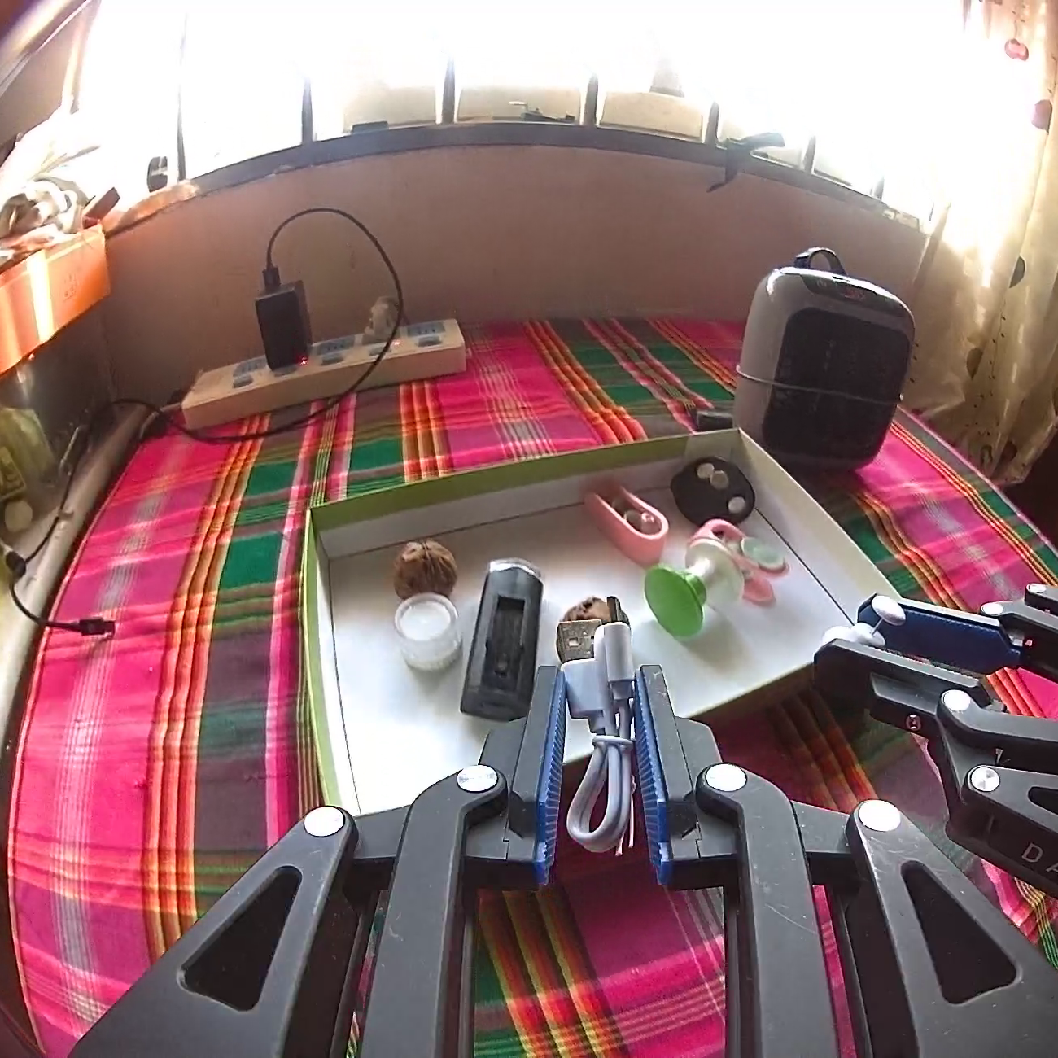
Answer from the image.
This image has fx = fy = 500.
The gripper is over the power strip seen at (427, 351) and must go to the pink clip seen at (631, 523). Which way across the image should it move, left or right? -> right
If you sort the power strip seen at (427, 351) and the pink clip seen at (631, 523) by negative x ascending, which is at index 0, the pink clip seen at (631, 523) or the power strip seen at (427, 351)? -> the pink clip
